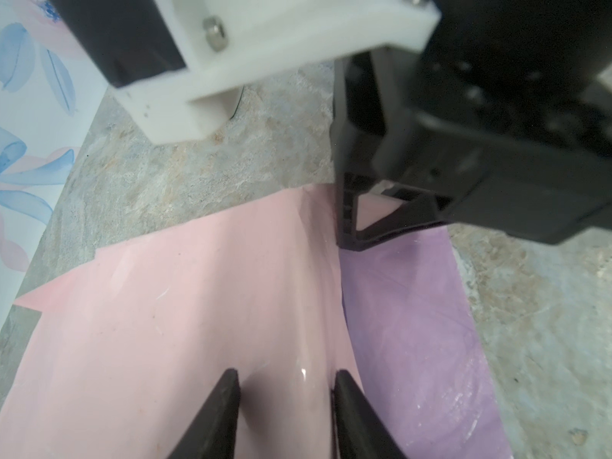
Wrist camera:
Which one is deeper in the image, the point at (135, 181) or the point at (536, 354)?
point at (135, 181)
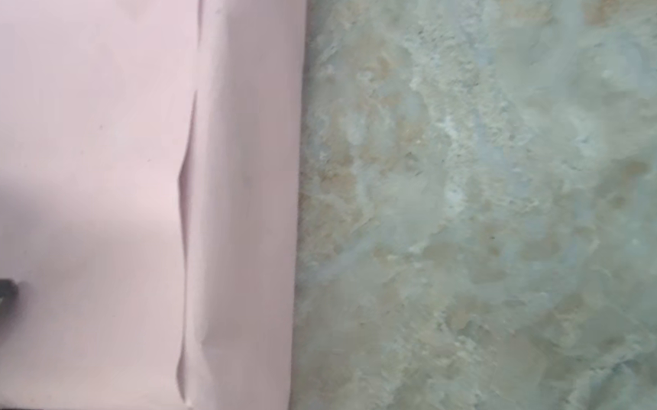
Which one is deeper in the image, the point at (74, 321) or the point at (435, 36)?
point at (435, 36)
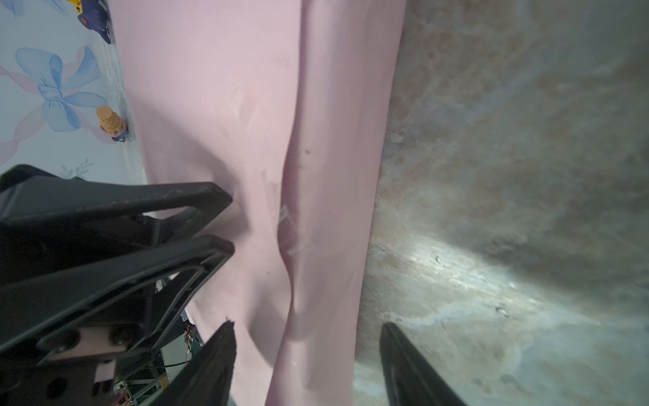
Which one is deeper in the image, the point at (359, 313) or the point at (409, 61)?
point at (359, 313)
